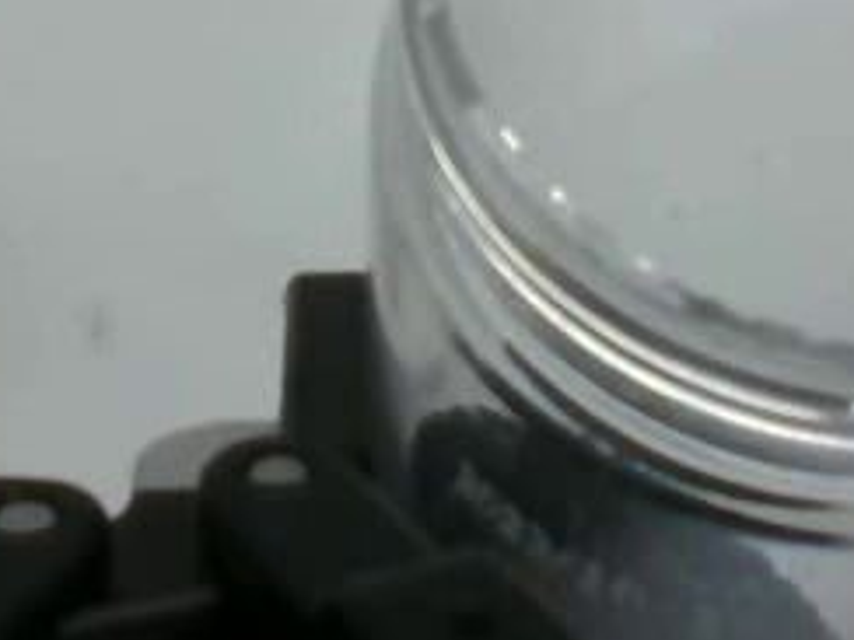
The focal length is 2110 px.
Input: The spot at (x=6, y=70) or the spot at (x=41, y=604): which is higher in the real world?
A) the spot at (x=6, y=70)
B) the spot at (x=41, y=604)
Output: B
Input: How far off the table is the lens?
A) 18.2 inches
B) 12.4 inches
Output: B
